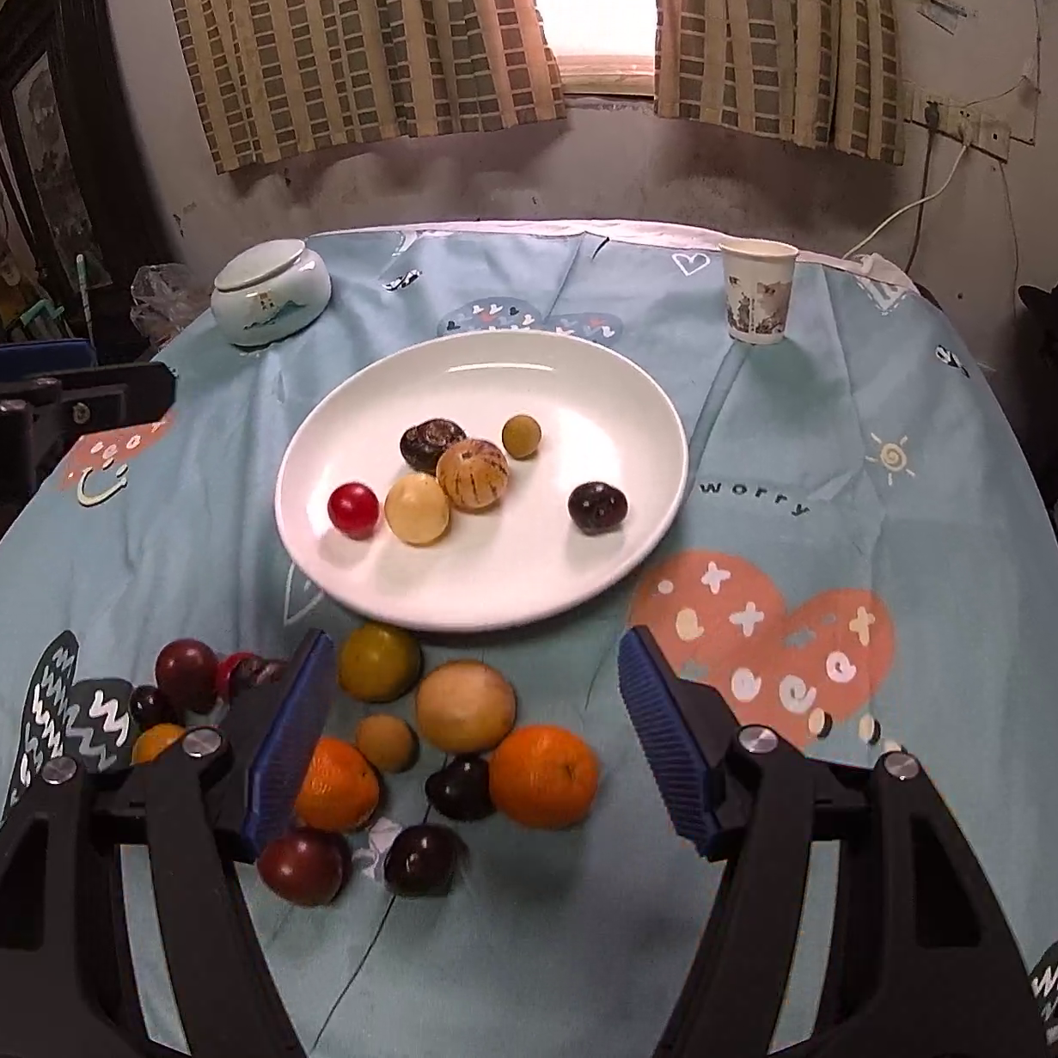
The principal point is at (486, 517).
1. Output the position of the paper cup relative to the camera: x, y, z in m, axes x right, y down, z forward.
(0.221, -0.186, 0.352)
